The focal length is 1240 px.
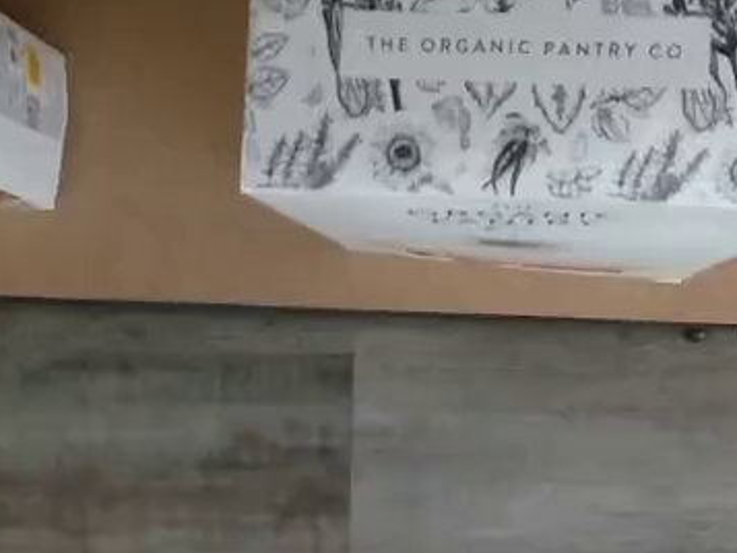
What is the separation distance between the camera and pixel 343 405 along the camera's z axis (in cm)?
51.6

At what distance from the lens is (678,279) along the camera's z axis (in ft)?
1.390

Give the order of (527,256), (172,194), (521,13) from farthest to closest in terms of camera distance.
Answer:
1. (172,194)
2. (527,256)
3. (521,13)

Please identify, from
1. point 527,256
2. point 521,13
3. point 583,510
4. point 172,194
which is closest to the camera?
point 521,13

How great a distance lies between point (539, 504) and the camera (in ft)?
1.653

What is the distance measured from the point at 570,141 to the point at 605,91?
0.012m

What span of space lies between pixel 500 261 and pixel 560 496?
0.477 feet

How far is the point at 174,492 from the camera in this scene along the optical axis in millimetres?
522

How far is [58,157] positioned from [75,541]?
16.7 cm

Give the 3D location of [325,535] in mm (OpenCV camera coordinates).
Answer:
(-17, 105, 513)

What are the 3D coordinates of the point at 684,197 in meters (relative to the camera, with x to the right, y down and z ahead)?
(0.065, -0.016, 0.255)

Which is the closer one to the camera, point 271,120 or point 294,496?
point 271,120

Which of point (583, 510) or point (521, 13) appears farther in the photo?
point (583, 510)

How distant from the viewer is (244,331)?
52.3 cm

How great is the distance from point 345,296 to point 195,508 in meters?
0.130

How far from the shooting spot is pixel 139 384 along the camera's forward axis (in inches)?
20.74

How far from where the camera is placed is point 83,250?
0.458 m

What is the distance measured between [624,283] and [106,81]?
0.663ft

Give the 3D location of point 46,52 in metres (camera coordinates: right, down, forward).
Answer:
(-0.113, -0.079, 0.442)

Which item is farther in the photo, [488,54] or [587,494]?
[587,494]

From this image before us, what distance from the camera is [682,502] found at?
1.631 ft

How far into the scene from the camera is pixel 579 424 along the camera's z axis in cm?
50.4
